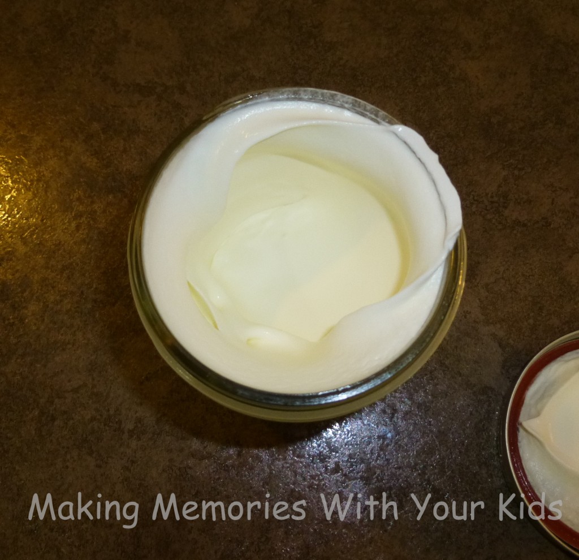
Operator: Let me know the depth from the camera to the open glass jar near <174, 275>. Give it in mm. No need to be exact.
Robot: 209 millimetres
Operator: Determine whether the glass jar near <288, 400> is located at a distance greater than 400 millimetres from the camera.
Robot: nope
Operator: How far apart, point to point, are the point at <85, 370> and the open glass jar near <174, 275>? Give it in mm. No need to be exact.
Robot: 110 millimetres
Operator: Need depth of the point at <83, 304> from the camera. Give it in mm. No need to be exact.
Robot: 309 millimetres
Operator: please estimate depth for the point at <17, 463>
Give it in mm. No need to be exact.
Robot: 297 millimetres
